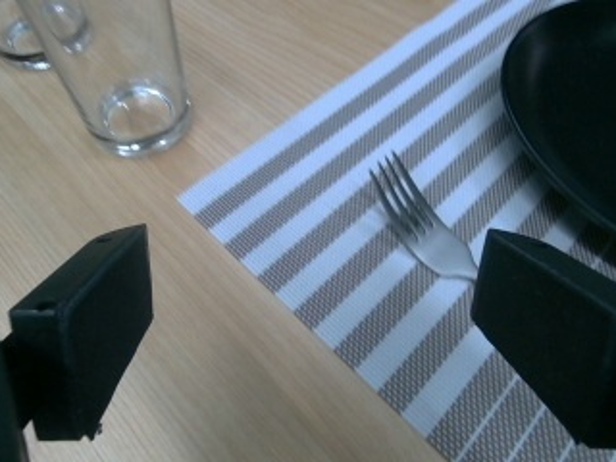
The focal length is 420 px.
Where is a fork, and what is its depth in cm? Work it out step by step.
Pixel: (420, 224)
Opposite edges: (376, 168), (459, 279)
Apparent size = √((459 - 376)² + (279 - 168)²) = 139 px
Actual size ≈ 7.0 cm
Depth = focal length · actual size / apparent size = 420 · 7.0 / 139 = 21.2 cm
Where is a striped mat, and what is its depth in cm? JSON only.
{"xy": [326, 260], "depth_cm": 19.2}
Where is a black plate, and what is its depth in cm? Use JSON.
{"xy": [615, 116], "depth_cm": 23.2}
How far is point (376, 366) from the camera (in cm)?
16.7
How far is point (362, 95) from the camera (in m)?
0.250
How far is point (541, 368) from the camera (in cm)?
7.8
